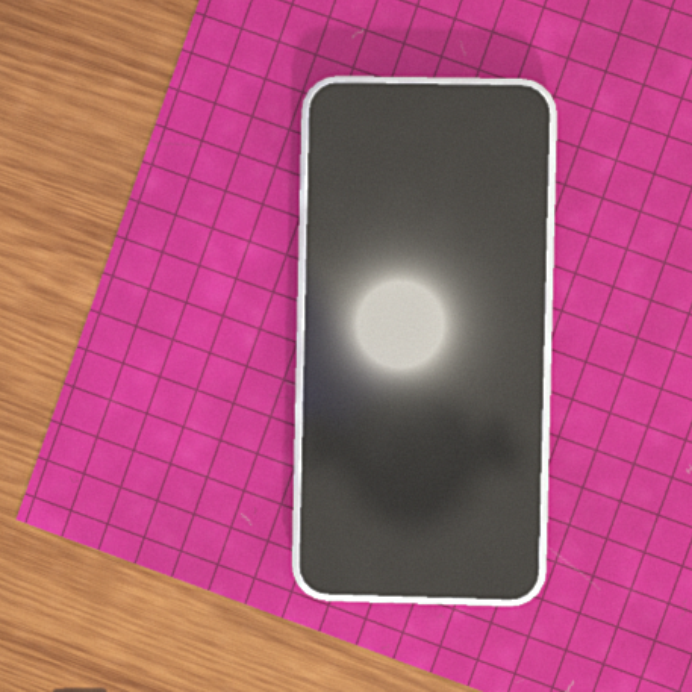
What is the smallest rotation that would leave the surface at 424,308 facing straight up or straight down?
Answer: 0°.
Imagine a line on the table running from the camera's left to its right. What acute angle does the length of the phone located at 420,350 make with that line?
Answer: 89°.
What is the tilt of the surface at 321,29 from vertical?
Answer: 90°.
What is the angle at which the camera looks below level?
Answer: 87°.
